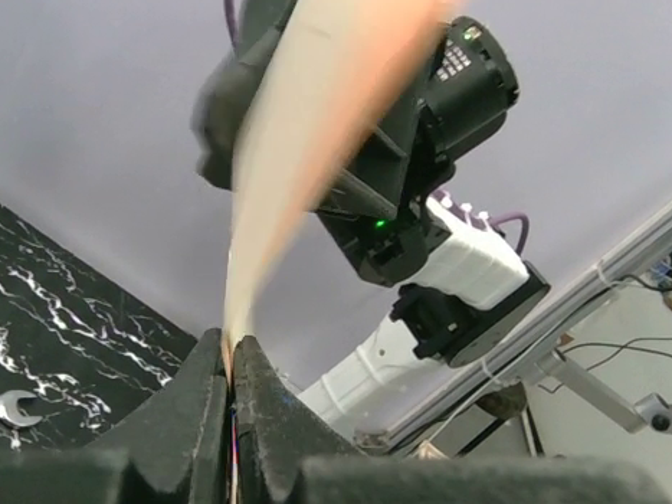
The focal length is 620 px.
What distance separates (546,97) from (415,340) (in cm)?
36.5

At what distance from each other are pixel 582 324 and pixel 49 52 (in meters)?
0.853

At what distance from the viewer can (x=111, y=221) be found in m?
0.908

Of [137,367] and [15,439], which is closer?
[15,439]

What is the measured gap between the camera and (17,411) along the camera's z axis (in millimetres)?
639

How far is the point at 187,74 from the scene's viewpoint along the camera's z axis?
808 millimetres

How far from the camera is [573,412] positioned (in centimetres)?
320.0

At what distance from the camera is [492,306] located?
584 millimetres

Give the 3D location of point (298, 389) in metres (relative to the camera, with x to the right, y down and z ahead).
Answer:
(-0.065, 0.231, 1.045)

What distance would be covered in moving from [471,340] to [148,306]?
52.3 cm

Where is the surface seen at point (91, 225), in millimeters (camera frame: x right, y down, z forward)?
(-375, -41, 914)

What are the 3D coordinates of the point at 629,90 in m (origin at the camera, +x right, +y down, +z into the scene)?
(0.338, -0.188, 0.786)

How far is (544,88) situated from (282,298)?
459 millimetres

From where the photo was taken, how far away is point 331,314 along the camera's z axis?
973 millimetres

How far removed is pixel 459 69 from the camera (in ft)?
1.114

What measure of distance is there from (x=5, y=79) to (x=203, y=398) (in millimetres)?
892

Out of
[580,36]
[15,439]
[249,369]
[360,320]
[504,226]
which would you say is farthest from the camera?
[360,320]

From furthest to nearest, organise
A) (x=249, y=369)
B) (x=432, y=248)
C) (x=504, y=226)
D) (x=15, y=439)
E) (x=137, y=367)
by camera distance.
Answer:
(x=504, y=226)
(x=137, y=367)
(x=15, y=439)
(x=432, y=248)
(x=249, y=369)

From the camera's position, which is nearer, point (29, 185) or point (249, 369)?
point (249, 369)

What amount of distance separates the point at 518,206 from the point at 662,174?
0.551 ft

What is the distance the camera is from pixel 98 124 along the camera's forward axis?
0.843 m

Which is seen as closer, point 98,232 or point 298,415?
point 298,415

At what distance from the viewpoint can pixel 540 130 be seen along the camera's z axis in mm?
814
